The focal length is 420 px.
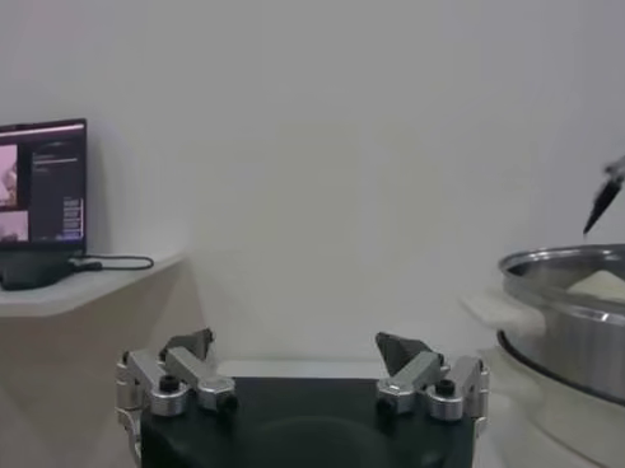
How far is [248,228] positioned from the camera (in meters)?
0.766

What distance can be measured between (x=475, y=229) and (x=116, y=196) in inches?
26.13

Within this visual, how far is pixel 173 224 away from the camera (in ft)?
2.579

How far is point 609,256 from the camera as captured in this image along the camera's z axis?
51.4cm

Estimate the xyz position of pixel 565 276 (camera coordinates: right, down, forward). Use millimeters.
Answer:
(296, 50, 513)

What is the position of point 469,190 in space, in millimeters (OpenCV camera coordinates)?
(256, -72, 710)

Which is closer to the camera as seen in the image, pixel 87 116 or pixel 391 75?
pixel 391 75

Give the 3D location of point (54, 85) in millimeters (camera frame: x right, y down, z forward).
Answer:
(-520, -298, 798)

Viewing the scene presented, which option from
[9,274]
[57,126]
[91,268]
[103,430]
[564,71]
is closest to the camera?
[9,274]

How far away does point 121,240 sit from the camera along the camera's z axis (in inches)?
31.64

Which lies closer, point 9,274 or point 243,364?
point 9,274

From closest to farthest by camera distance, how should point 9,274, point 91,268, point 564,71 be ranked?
point 9,274 → point 91,268 → point 564,71

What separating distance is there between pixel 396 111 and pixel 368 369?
0.434 metres

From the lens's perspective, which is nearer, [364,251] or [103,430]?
[364,251]

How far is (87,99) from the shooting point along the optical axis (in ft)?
2.597

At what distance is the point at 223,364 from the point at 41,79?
2.213 ft

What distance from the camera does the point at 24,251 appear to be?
2.517 ft

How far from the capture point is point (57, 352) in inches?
33.31

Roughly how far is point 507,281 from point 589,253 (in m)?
0.186

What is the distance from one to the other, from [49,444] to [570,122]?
1192 millimetres

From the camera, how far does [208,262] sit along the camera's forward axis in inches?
30.81

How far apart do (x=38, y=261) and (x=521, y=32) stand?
798mm

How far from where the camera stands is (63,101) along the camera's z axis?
0.799 m
